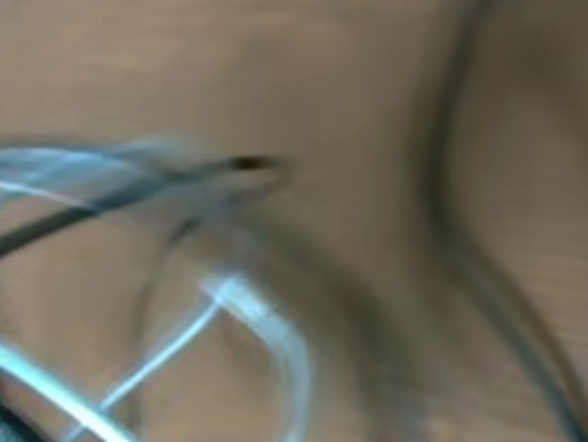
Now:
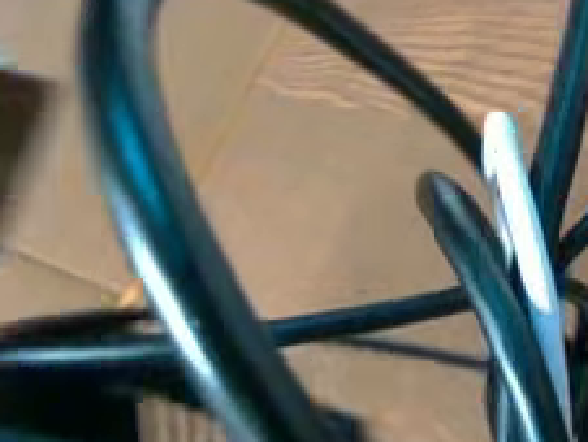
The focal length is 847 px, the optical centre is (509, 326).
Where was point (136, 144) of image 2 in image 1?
moved
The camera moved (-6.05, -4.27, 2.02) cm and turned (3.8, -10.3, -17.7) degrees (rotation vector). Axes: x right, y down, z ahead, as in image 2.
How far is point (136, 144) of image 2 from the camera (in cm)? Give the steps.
Same point in image 1: it moved, so can't triangulate
Depth by eye ≈ 5.7 cm
